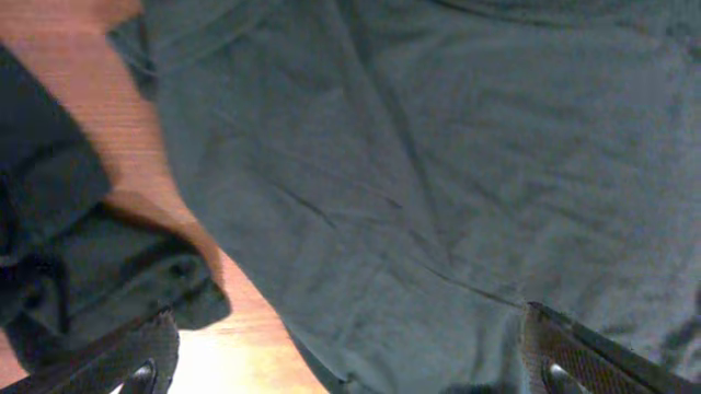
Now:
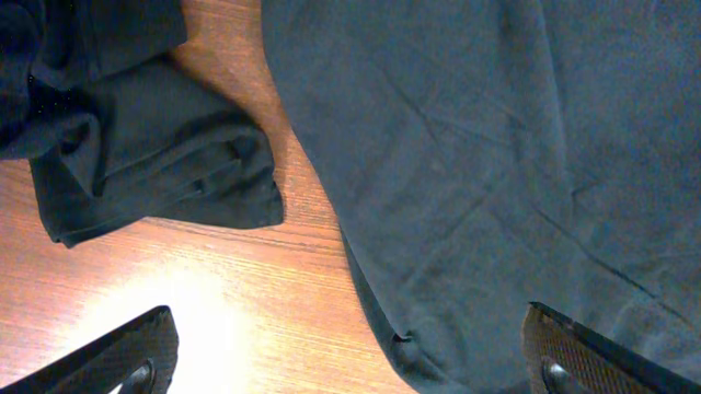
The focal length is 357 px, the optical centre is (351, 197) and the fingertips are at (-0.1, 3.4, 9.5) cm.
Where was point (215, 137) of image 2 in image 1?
[158, 267]
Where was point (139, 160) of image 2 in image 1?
[96, 297]
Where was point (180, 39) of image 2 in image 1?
[106, 190]
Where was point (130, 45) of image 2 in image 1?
[66, 209]
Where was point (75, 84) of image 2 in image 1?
[24, 256]
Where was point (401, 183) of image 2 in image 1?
[315, 267]
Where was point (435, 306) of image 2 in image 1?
[364, 351]
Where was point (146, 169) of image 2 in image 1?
[104, 303]
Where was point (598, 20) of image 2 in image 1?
[439, 115]
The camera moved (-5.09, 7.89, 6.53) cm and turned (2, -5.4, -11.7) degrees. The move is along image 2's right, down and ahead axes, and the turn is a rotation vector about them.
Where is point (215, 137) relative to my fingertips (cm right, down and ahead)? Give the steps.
Match in image 1: (158, 267)
Lens distortion: small
With the camera's turn undone = (158, 267) rotated by (-2, 5.4, 11.7) degrees = (188, 241)
Shift in y = 241 - 137 = 104 px
Pixels from centre = 241 - 197 = 44 px
Depth = (focal length * move down - pixels from centre * move ahead) / shift = (357 * 7.89 - 44 * 6.53) / 104 = (2816.73 - 287.32) / 104 = 2529.41 / 104 = 24.3 cm
Right of the camera = (x - centre x) * depth / focal length = (215 - 351) * 24.3 / 357 = -9.3 cm
Down from the camera = (y - centre y) * depth / focal length = (137 - 197) * 24.3 / 357 = -4.1 cm
Offset = (right, down, depth) - fingertips = (-9.3, -4.1, 24.3) - (-0.1, 3.4, 9.5) = (-9.2, -7.5, 14.8) cm
Would the fingertips close on that exact spot? no
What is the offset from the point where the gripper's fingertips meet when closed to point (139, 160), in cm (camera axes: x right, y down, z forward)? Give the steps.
Match in image 1: (96, 297)
Lens distortion: small
With the camera's turn undone = (96, 297) rotated by (-2, 5.4, 11.7) degrees = (127, 256)
Shift in y = 256 - 160 = 96 px
Pixels from centre = 256 - 197 = 59 px
Depth = (focal length * move down - pixels from centre * move ahead) / shift = (357 * 7.89 - 59 * 6.53) / 96 = (2816.73 - 385.27) / 96 = 2431.46 / 96 = 25.3 cm
Right of the camera ~ -15.2 cm
Down from the camera ~ -2.7 cm
Offset = (right, down, depth) - fingertips = (-15.2, -2.7, 25.3) - (-0.1, 3.4, 9.5) = (-15.1, -6.1, 15.8) cm
Would the fingertips close on that exact spot? no
